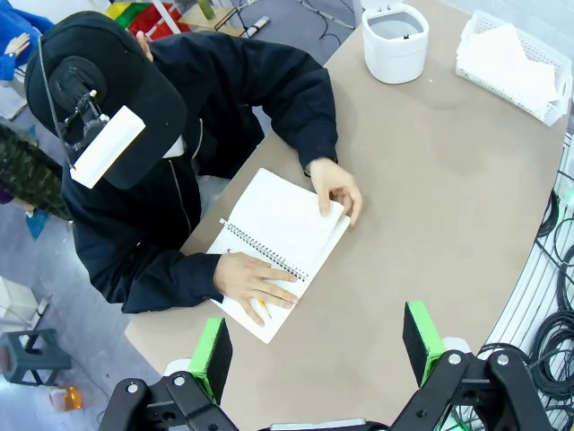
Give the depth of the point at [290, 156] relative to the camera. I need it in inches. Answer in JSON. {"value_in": 27.0}
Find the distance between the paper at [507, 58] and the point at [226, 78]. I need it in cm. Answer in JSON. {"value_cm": 68.1}
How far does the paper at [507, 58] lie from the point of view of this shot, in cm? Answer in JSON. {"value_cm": 59.5}
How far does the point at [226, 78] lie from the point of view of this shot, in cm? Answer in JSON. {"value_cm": 56.8}
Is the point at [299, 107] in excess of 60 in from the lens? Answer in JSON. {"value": false}
